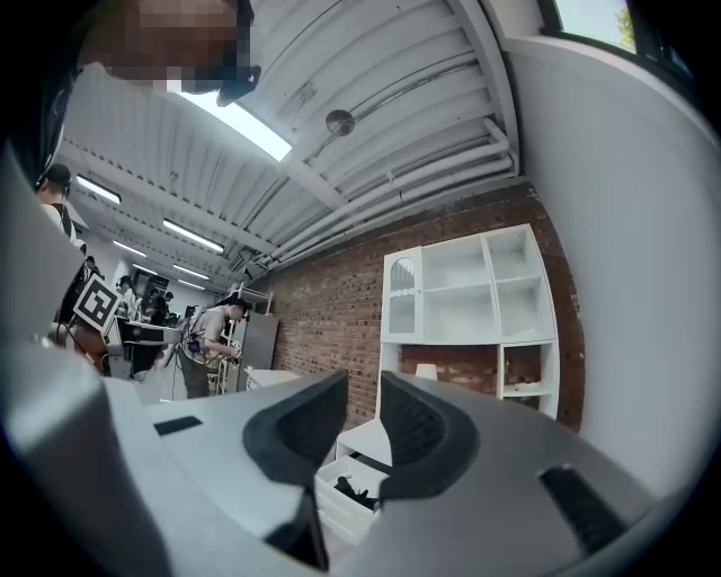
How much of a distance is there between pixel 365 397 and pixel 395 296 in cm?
97.5

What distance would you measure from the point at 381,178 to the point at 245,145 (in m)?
1.57

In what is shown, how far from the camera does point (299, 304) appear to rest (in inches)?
98.75

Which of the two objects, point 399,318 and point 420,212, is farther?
point 420,212

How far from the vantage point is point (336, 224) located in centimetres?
205.5

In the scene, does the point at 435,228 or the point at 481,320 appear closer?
the point at 481,320

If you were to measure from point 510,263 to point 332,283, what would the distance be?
1.86 metres

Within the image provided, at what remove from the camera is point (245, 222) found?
2.55 metres

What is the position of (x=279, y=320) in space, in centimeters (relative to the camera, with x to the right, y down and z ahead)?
(-145.1, 56.3, 275.1)

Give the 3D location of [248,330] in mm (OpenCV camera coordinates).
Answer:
(-1720, 637, 2223)

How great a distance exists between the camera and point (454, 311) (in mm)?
1114

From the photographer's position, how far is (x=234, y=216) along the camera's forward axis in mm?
2407

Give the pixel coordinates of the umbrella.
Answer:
(350,491)

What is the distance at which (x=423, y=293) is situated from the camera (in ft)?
3.40

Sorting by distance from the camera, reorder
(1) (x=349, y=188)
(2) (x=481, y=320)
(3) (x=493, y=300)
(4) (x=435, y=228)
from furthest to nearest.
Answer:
(1) (x=349, y=188), (4) (x=435, y=228), (2) (x=481, y=320), (3) (x=493, y=300)

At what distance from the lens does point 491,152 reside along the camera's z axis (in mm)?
863

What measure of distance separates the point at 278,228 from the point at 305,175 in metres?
1.43

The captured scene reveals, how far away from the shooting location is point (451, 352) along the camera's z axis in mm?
1099
